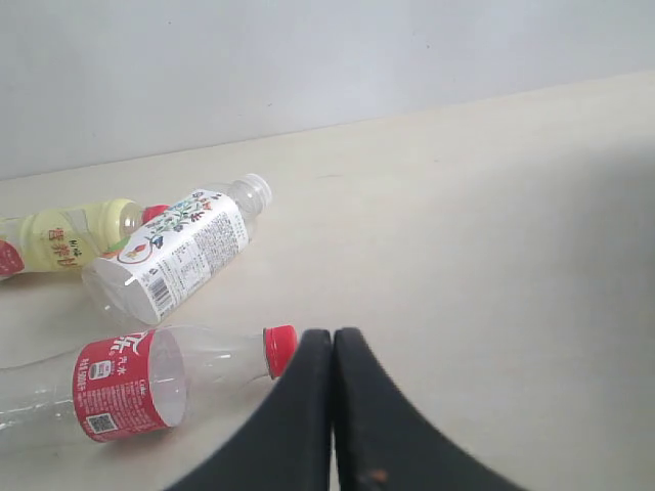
With respect to the gripper tips, the lateral displacement of the yellow bottle at pixel 61,235 is 228 millimeters left.
Distance from the claw tips to the green-white label at pixel 175,257 is estimated at 287 millimeters.
The forward distance from the fingertips along the gripper's axis to the yellow bottle at pixel 61,235 is 314 millimeters.
